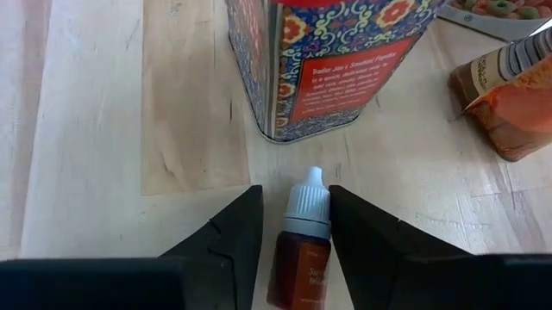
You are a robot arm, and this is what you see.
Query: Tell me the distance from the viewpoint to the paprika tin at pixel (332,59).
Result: Its depth is about 7.0cm.
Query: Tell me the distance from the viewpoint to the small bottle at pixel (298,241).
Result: Its depth is about 8.6cm.
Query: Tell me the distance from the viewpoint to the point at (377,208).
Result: Its depth is about 8.4cm.
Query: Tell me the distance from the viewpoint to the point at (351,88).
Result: Its depth is about 8.5cm.
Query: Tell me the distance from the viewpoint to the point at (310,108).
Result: Its depth is about 9.1cm.
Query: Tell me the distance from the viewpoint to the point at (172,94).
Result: Its depth is about 12.0cm.
